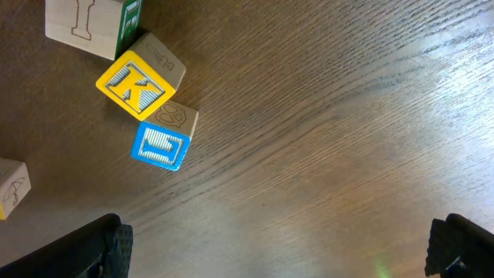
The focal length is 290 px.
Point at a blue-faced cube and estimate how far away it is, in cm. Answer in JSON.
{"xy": [165, 133], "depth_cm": 16.5}
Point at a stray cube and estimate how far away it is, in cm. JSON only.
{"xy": [94, 3], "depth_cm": 12.2}
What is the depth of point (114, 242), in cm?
8.1
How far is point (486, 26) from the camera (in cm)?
16.8
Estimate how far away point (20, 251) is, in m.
0.28
